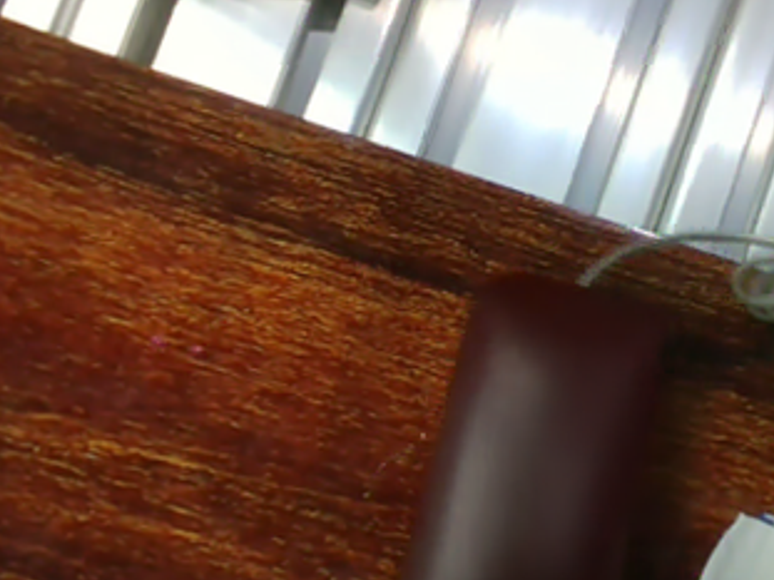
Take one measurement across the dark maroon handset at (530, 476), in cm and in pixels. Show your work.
Physical size ~ 4.6 cm
Edge pixels: (437, 456), (632, 498)
Size in pixels = sqrt((632 - 437)**2 + (498 - 456)**2) = 199 px
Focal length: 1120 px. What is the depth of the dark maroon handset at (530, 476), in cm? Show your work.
Distance from the camera = focal length * physical size / size in pixels = 1120 * 4.6 / 199 = 25.9 cm
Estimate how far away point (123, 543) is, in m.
0.272
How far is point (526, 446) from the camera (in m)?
0.254
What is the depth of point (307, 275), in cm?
27.9
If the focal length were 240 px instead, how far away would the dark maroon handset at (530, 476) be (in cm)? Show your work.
Distance from the camera = focal length * physical size / size in pixels = 240 * 4.6 / 199 = 5.5 cm
